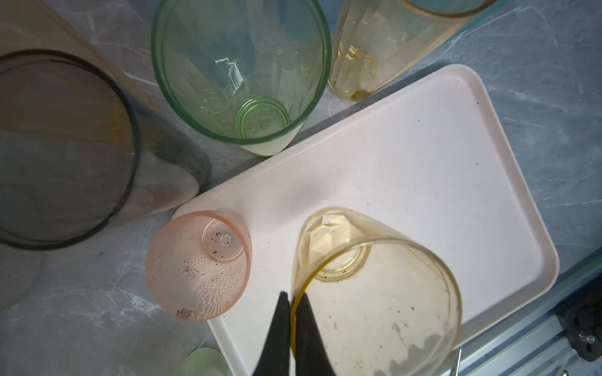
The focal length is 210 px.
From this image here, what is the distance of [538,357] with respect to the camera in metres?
0.259

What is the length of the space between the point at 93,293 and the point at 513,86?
53.2 centimetres

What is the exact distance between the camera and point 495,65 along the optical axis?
0.255 meters

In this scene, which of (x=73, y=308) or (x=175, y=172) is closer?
(x=175, y=172)

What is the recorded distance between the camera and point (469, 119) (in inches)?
9.82

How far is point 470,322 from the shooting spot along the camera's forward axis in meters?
0.249

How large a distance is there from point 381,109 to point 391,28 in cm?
13.1

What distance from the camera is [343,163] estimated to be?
24.1 centimetres

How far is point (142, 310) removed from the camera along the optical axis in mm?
230

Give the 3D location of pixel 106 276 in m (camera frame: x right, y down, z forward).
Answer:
(-0.202, 0.094, 0.227)

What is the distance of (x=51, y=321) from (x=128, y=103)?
0.922 feet

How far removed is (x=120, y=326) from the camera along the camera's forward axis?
0.228 metres

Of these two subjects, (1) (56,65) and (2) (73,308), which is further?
(2) (73,308)

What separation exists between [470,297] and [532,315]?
8.6cm

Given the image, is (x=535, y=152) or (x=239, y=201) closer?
(x=239, y=201)

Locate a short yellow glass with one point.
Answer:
(374, 293)

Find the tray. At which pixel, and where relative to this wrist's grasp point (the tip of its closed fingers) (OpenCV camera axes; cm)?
[423,162], offset (15.3, -7.4, 15.2)

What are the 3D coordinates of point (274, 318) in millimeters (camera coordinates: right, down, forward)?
(-7, 46, 77)

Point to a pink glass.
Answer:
(195,267)

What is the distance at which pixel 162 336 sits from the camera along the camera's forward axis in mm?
231
